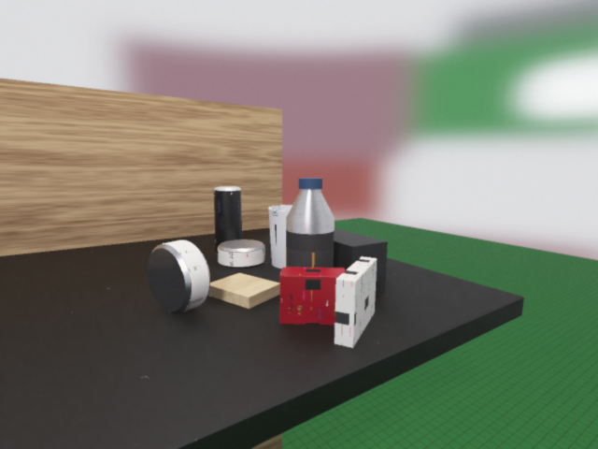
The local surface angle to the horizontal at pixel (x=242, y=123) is 90 deg.
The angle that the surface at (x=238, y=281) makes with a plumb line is 90 deg.
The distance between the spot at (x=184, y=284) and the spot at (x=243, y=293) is 3 inches.
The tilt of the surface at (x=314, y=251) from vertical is 0 deg.
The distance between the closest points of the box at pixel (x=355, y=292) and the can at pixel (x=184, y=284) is 6 inches.
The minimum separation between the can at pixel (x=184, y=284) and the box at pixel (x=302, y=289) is 3 inches.
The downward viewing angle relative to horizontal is 10 deg.
